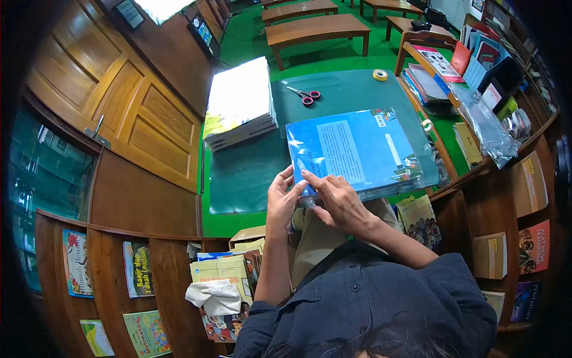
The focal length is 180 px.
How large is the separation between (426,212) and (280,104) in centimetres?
89.4

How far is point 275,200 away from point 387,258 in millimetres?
252

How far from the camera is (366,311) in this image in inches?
6.72

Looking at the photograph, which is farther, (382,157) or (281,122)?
(281,122)

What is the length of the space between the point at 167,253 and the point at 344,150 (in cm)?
77.6

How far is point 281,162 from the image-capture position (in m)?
0.45

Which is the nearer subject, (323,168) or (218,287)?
(323,168)

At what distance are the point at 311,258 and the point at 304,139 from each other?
34.0 centimetres

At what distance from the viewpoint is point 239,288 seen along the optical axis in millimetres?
470

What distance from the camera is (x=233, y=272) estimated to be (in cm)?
48.9

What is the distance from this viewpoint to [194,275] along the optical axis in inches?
19.73

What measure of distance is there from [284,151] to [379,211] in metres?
0.35

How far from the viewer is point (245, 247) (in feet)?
2.42

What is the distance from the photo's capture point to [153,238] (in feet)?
1.82

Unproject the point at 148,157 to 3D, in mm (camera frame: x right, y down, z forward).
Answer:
(-857, -148, 866)

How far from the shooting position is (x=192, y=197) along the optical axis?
120.3 cm

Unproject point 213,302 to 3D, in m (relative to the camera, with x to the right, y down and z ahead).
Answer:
(-0.245, 0.393, 0.464)

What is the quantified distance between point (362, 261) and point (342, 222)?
10.6 centimetres

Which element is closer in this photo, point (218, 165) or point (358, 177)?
point (358, 177)

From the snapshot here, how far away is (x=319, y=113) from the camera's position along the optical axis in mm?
471

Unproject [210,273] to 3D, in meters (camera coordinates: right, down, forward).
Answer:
(-0.253, 0.297, 0.501)
